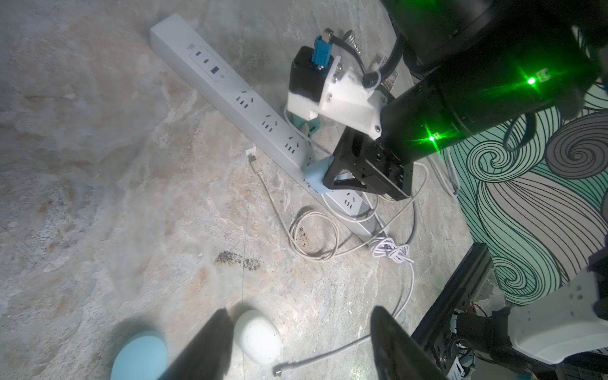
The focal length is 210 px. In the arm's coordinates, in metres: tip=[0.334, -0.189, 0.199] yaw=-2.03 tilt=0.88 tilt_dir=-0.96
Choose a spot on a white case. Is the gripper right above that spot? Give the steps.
White case: at (258, 336)
Where the gripper would land: (219, 278)
Gap right in the picture ~ 0.044 m
Gap up in the picture ~ -0.058 m
Picture right, in the arm's axes = (cos(yaw), sin(yaw)) = (cos(-2.03), sin(-2.03)) = (-0.443, -0.896)
Picture up, in the arm's axes = (-sin(yaw), cos(yaw)) = (0.896, -0.443)
Move = gap right * picture right + gap up * picture up = 0.044 * (-0.443, -0.896) + (-0.058) * (0.896, -0.443) = (-0.071, -0.014) m
New position = tip + move = (0.334, -0.189) + (-0.071, -0.014) = (0.263, -0.203) m
Distance to move = sqrt((-0.071)**2 + (-0.014)**2) = 0.072 m
Lined up (within 0.02 m)? 0.072 >= 0.02, so no
